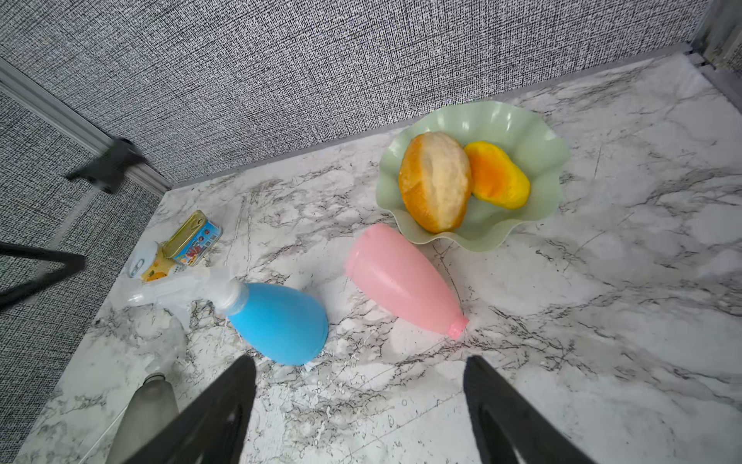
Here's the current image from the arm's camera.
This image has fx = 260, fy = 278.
I'd like to know the width of the pink bottle at 392,273. I need it in centimeters.
6.9 centimetres
The pale green plate at 498,123 to the blue bottle at 279,321, how far? I need it in centimeters.
37.3 centimetres
If I'm looking through this camera, how far away is the blue bottle at 279,321? I need it in centimeters.
28.7 centimetres
which is deeper the pink bottle at 392,273 or the pale green plate
The pale green plate
